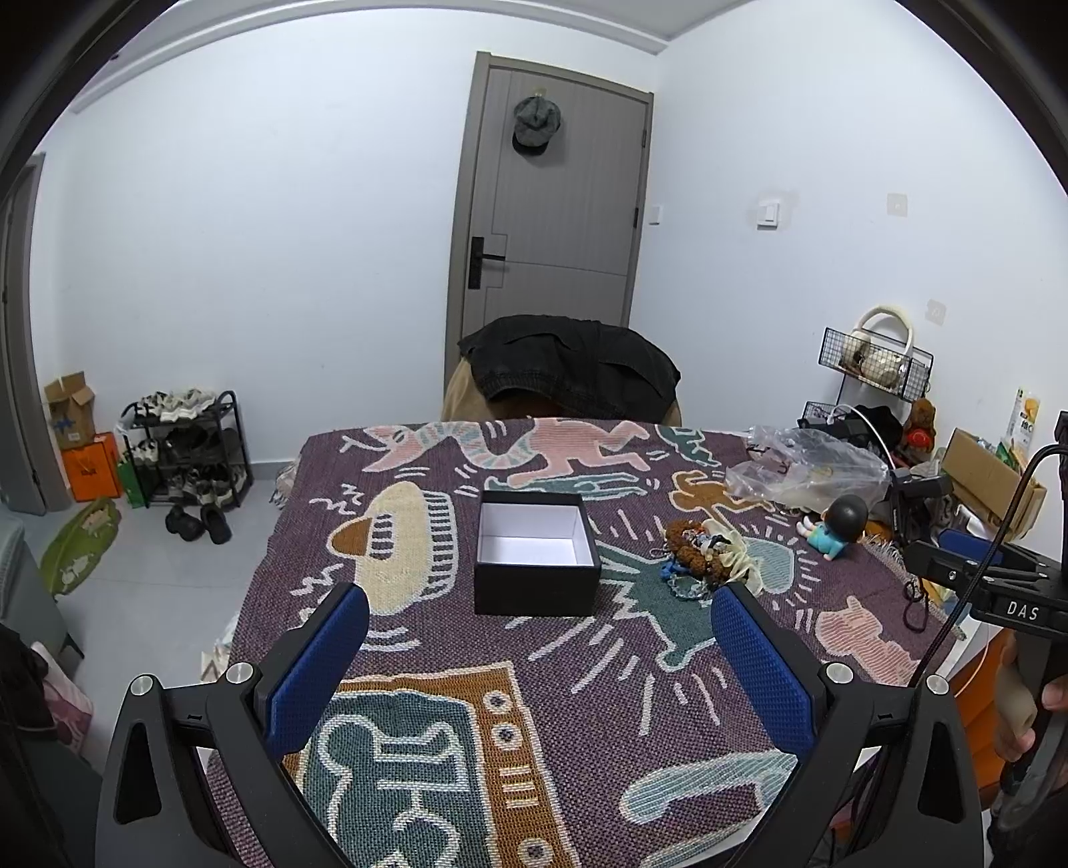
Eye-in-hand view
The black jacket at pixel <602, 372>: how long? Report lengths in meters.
0.486 m
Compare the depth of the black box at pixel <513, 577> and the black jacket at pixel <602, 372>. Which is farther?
the black jacket
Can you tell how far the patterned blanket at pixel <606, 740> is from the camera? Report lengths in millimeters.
237 mm
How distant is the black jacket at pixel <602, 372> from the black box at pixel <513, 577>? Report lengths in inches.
24.8 in
